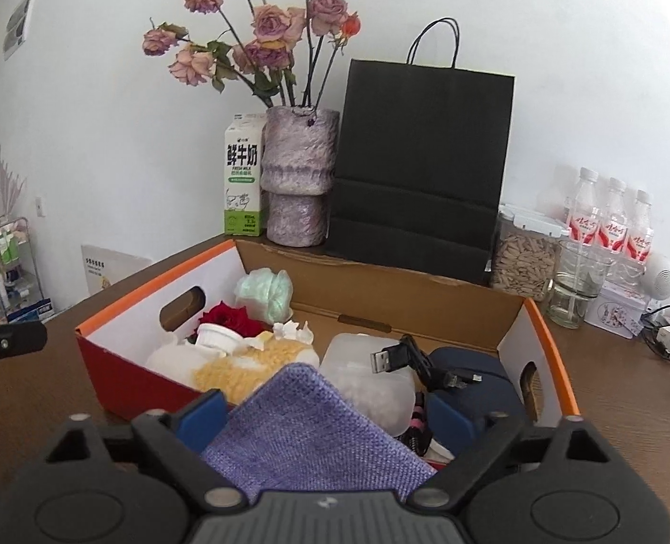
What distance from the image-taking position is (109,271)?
100.4 cm

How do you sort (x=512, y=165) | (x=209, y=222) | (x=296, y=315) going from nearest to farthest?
(x=296, y=315) → (x=512, y=165) → (x=209, y=222)

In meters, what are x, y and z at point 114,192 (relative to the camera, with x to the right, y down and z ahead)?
(-0.654, -0.257, 0.893)

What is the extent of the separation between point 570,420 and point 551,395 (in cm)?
15.4

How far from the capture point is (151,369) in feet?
0.695

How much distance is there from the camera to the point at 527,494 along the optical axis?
4.7cm

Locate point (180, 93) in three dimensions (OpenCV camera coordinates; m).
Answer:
(-0.362, -0.438, 0.710)

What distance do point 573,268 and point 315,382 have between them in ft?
1.513

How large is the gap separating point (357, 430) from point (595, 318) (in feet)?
1.622

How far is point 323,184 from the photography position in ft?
1.865

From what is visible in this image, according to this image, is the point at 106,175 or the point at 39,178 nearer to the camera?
the point at 106,175

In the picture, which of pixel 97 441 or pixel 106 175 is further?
pixel 106 175

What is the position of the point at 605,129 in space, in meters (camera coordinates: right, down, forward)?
(0.461, -0.262, 0.438)

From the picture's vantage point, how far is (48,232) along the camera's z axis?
1.123m

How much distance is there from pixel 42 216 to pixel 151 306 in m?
1.420

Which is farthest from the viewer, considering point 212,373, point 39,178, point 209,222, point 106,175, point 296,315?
point 39,178

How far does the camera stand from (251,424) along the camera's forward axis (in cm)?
13.9

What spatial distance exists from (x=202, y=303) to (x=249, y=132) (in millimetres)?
383

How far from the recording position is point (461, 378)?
21.8 centimetres

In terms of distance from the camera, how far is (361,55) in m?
0.552

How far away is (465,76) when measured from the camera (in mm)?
426

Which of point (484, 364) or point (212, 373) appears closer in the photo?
point (212, 373)

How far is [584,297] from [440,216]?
24.1 cm
